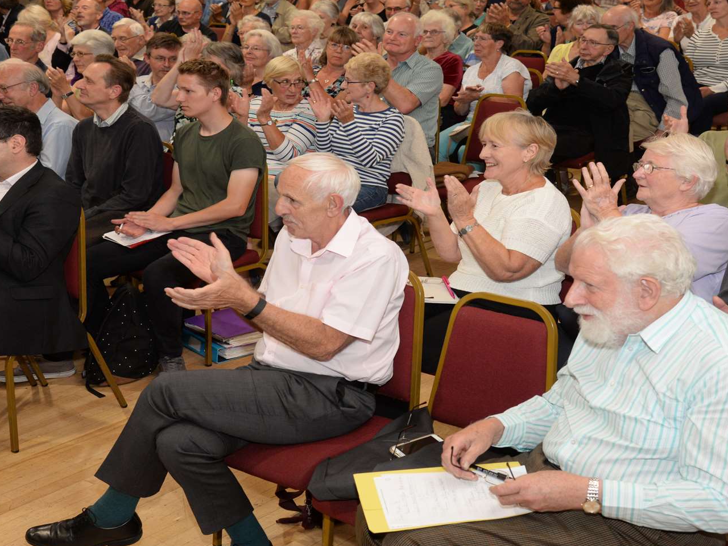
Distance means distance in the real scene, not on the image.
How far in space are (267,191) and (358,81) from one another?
0.75 m

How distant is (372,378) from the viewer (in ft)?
7.78

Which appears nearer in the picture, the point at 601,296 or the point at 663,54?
the point at 601,296

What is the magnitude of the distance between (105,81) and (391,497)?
277 cm

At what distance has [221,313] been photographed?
13.8 feet

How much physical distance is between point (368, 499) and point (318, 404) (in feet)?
1.48

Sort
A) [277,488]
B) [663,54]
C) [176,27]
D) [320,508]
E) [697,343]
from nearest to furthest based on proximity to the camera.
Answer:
[697,343] < [320,508] < [277,488] < [663,54] < [176,27]

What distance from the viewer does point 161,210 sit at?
4026 millimetres

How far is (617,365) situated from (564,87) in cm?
344

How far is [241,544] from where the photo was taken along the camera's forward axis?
2.39 m

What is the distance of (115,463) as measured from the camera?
236 centimetres

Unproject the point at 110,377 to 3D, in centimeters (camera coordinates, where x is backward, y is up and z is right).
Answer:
(-353, -40, -97)

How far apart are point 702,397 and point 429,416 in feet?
2.54

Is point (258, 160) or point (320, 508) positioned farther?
point (258, 160)

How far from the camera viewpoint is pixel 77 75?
659cm

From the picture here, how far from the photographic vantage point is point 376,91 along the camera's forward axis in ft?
14.3

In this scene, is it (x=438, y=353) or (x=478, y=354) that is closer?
(x=478, y=354)

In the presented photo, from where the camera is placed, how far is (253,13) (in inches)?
333

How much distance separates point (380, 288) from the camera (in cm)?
232

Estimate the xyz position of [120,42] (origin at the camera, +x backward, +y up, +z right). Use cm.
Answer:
(-615, 153, -161)

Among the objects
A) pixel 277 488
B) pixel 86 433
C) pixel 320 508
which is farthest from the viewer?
pixel 86 433

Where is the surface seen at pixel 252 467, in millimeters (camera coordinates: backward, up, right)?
(-2288, -483, -278)

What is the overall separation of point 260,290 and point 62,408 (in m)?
1.37
